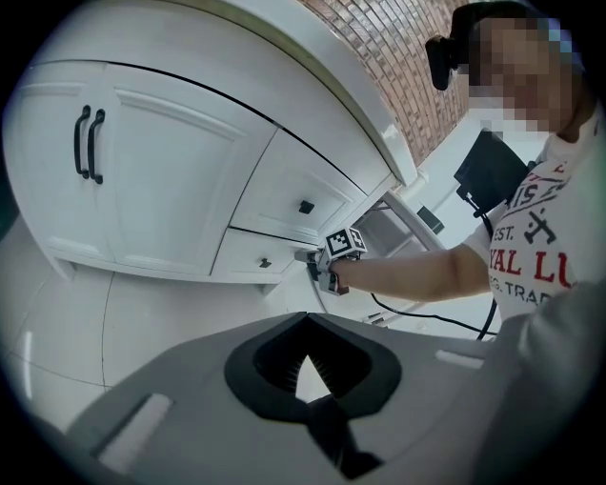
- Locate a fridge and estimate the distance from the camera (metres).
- Not in this picture.
- Give me the direct distance from the spot at (x=281, y=137) to the spot at (x=414, y=130). Use metres.
- 1.303 metres.
- Locate a cabinet and estimate the distance from the camera (metres).
- (x=248, y=254), 0.400 metres
